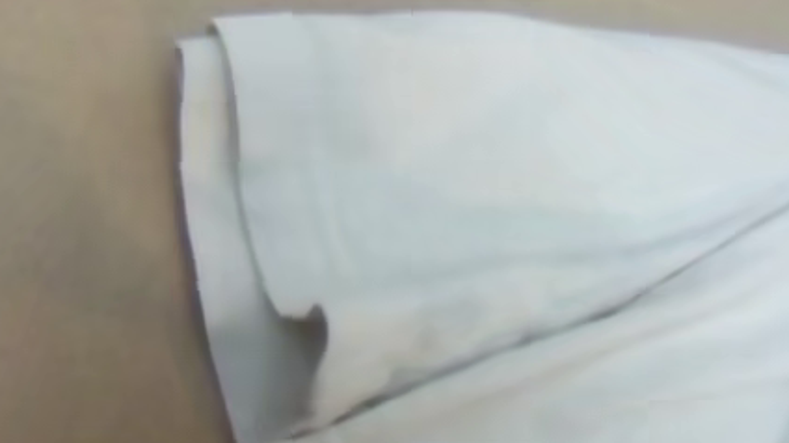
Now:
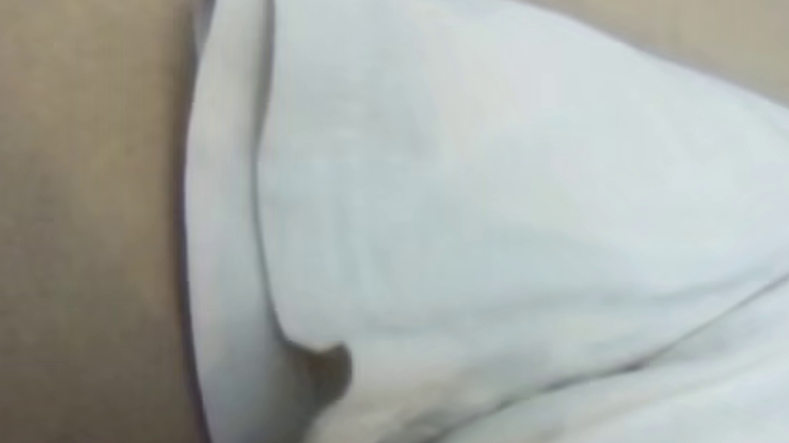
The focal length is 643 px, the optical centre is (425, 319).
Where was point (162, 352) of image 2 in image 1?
[187, 347]
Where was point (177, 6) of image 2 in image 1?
[161, 72]
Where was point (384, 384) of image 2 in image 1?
[365, 347]
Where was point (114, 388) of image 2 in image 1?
[152, 379]
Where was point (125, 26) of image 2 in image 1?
[122, 98]
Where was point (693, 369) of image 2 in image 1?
[675, 310]
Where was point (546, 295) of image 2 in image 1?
[511, 259]
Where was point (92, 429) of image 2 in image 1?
[137, 412]
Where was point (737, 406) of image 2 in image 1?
[735, 341]
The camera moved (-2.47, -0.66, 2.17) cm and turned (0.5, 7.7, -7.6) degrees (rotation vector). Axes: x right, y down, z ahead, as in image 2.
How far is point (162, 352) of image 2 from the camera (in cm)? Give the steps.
Same point in image 1: (187, 347)
Lens distortion: too large to triangulate
Depth by eye: about 10.4 cm
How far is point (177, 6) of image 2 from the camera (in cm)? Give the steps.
Same point in image 1: (161, 72)
Lens distortion: too large to triangulate
Depth by eye: about 10.4 cm
